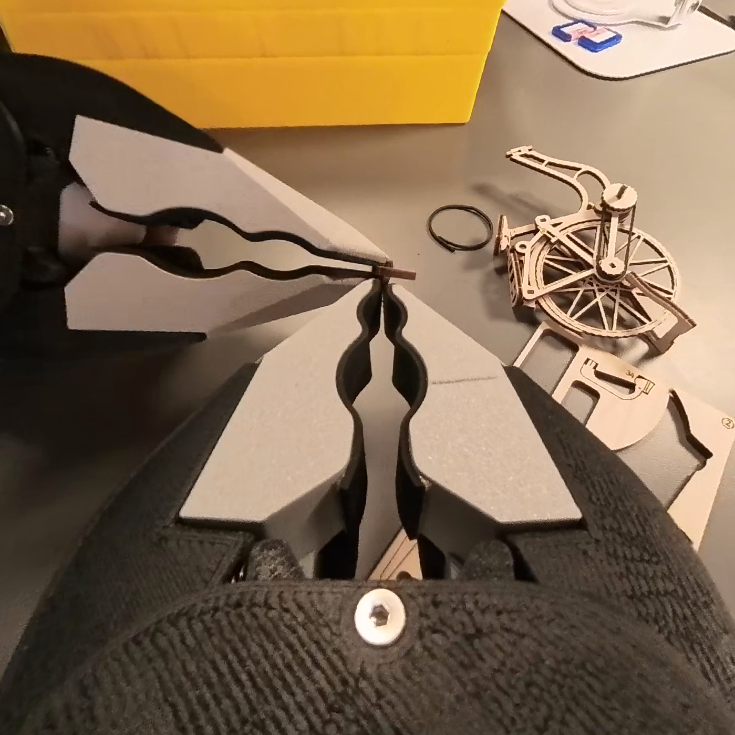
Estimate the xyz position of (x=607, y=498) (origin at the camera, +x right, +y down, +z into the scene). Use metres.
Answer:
(0.038, 0.020, 0.069)

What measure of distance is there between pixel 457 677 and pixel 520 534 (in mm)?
23

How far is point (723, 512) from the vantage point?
167mm

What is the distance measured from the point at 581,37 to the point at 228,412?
43.8 centimetres

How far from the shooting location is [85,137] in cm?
11.9

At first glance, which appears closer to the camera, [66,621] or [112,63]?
[66,621]

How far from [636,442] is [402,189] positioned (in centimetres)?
18.9

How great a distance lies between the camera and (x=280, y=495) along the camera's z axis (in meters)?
0.072

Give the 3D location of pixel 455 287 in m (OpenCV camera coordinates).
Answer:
(0.048, -0.044, 0.222)

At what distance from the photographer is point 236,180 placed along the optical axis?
12.8 centimetres

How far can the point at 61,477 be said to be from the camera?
0.603 ft

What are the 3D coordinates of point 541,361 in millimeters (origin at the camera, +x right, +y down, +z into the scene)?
(84, -4, 200)

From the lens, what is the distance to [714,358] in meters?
0.198

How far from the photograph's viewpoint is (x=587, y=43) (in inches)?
12.86

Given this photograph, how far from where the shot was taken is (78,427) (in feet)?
0.635

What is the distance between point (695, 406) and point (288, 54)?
0.288 m

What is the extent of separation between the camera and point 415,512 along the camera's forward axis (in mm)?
77

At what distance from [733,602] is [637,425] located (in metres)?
0.065

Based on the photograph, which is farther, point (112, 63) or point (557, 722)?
point (112, 63)

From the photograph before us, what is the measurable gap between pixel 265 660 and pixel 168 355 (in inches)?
7.21
